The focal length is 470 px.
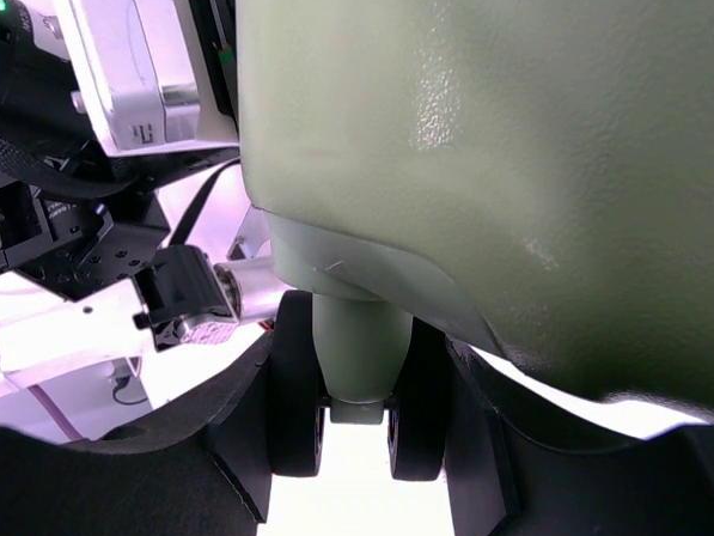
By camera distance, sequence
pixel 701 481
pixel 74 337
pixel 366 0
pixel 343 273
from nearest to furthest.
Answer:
pixel 701 481
pixel 366 0
pixel 343 273
pixel 74 337

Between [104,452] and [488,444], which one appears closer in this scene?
[104,452]

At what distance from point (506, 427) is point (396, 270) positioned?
0.031 meters

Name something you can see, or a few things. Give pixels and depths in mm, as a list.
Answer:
- twin black wheel [298, 385]: 114 mm

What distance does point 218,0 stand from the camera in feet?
0.523

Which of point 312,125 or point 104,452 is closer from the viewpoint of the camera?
point 104,452

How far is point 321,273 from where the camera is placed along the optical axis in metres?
0.095

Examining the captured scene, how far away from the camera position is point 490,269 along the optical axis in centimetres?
6.7

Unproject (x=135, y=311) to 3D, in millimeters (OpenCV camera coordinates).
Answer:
(-175, 35, 375)

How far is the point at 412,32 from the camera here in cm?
6.1

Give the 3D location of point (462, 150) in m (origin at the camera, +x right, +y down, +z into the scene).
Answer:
(0.014, -0.016, 0.064)

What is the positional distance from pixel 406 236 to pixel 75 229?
0.233 m

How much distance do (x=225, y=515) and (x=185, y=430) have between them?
0.66 inches

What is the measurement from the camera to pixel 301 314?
12.2cm

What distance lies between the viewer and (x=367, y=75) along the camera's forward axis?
0.067 meters

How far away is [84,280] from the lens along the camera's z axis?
0.268 meters

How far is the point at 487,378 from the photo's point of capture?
0.327 ft
